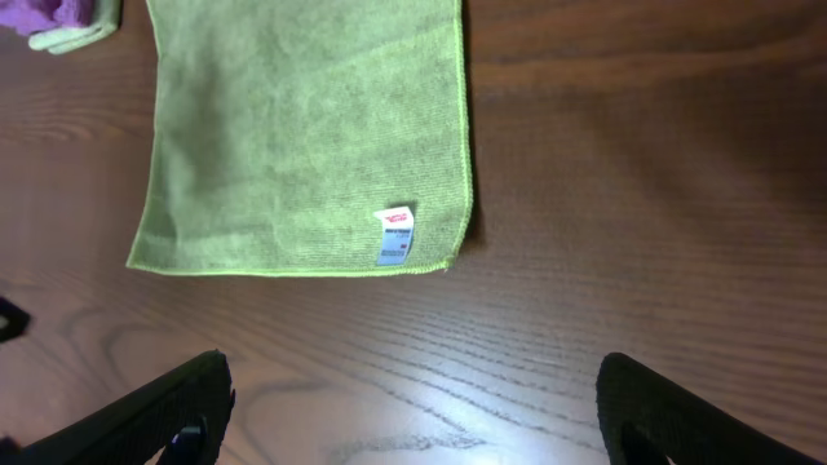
left-right and up-down from the gripper axis to the green cloth at pixel x=312, y=116: 0.068 metres to the left, 0.023 metres up
jaw tip to the small white tag at pixel x=397, y=217 distance: 0.159 metres
the green cloth at pixel x=312, y=116 ahead of fingertips along the approach axis: 0.221 metres
